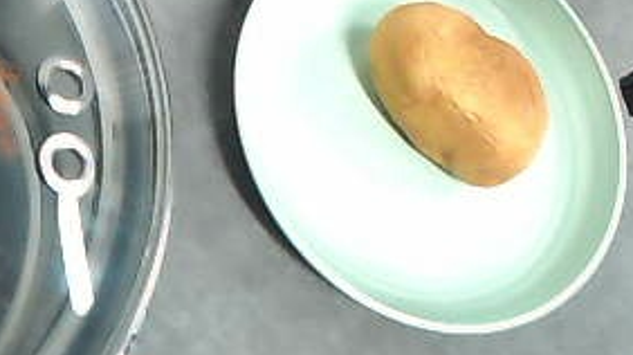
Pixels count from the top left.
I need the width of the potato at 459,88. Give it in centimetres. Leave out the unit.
6.3

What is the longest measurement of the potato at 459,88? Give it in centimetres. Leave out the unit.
9.2

